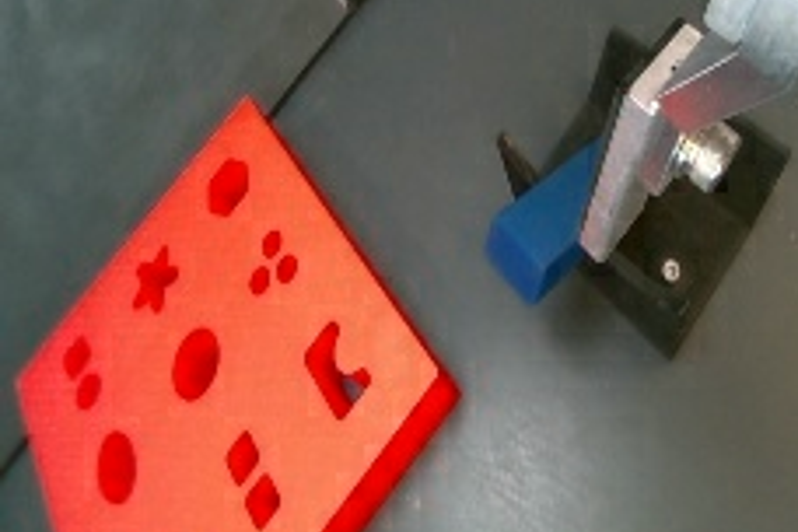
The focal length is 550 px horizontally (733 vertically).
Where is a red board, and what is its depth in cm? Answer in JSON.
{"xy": [239, 393], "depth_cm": 33.8}
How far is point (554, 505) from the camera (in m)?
0.312
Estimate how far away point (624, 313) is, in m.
0.330
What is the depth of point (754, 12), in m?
0.089
